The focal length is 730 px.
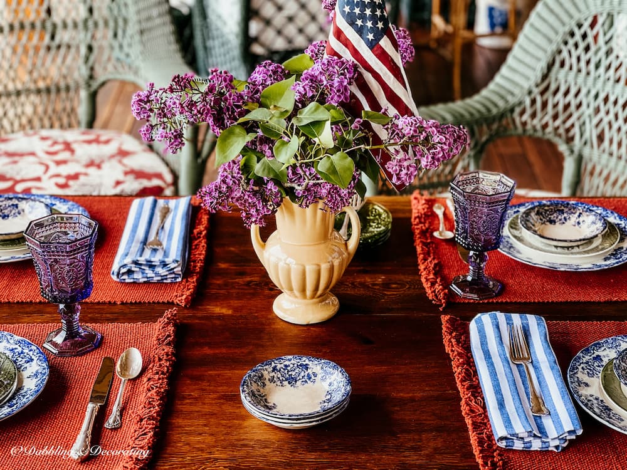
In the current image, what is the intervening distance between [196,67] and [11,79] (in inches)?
40.0

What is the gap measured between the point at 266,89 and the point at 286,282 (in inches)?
11.8

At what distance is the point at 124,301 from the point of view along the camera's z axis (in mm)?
1132

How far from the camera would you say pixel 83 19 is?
7.26ft

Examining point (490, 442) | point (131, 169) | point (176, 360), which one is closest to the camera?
point (490, 442)

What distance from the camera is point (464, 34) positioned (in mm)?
4438

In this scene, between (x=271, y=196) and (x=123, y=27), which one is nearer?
(x=271, y=196)

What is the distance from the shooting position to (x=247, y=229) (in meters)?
1.37

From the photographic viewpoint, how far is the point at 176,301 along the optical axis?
1.13 metres

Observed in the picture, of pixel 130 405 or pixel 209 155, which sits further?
pixel 209 155

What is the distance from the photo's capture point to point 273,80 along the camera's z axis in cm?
93

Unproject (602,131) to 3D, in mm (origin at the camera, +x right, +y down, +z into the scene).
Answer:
(1418, -506, 3580)

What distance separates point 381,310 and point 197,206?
49cm

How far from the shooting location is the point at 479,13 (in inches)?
183

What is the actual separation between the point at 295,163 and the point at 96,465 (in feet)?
1.40

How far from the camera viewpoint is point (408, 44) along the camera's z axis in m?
1.07

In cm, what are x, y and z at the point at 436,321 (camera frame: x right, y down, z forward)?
(18, 13, 110)

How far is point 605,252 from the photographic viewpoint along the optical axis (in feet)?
4.02

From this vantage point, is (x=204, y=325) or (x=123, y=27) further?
(x=123, y=27)

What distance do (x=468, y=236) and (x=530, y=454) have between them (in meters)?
0.37

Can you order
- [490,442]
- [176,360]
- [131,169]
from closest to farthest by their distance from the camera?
[490,442] < [176,360] < [131,169]

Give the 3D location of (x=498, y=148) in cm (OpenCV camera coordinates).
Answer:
(90, -42, 355)

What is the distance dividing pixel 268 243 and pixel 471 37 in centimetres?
352
